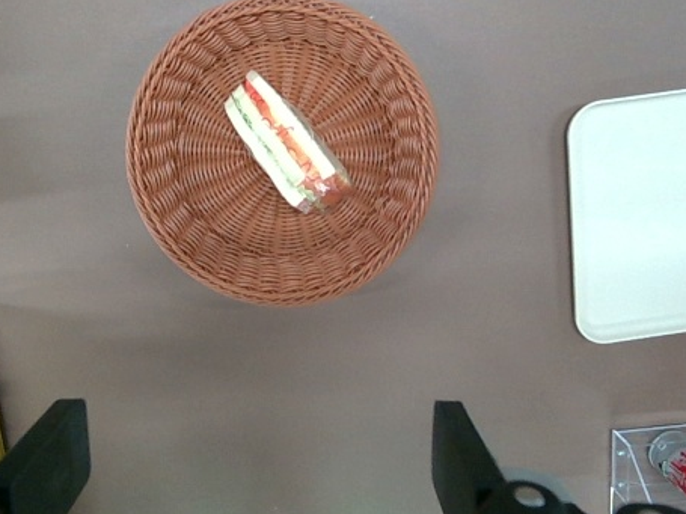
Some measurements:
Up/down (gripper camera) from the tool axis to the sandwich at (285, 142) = up
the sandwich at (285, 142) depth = 0.502 m
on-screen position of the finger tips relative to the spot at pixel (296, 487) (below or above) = above
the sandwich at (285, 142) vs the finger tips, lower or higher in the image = higher
